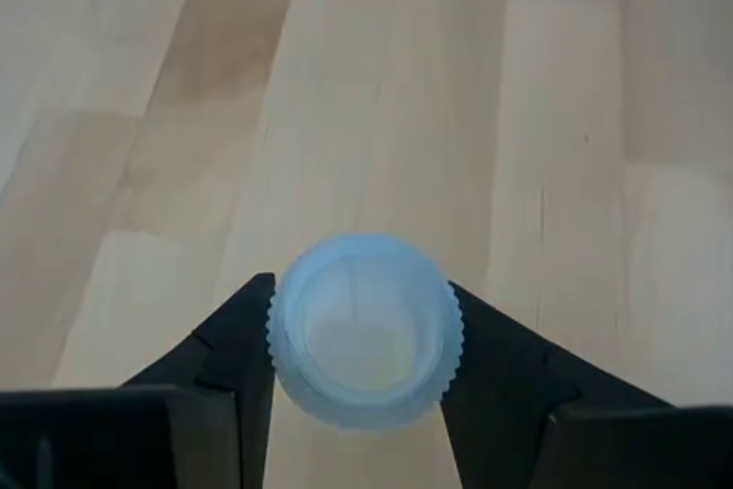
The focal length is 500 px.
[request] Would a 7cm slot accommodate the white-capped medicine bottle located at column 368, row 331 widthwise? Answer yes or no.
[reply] Yes
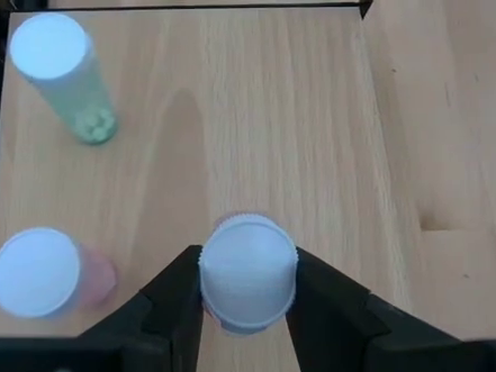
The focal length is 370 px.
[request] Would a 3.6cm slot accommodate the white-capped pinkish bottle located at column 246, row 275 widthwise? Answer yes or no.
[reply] Yes
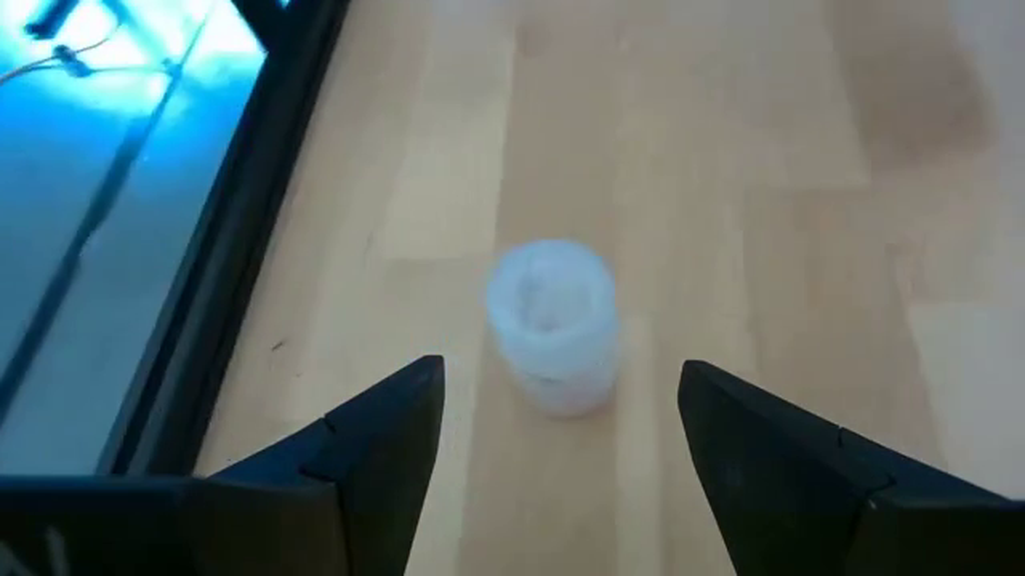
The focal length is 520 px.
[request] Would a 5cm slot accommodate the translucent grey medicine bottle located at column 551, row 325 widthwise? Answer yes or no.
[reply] Yes
